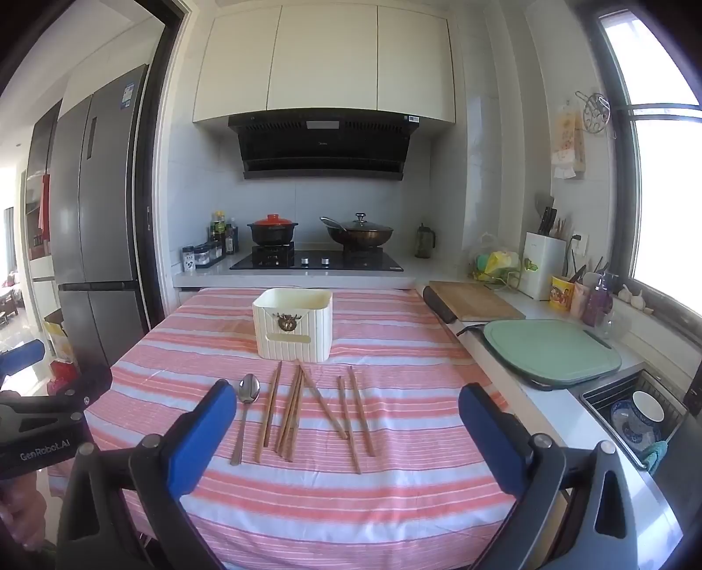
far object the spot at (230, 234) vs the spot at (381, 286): The spot at (230, 234).
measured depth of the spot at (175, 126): 0.79 m.
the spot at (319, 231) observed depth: 1.52 m.
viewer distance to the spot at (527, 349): 0.48 m.
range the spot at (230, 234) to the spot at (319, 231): 0.52 m.
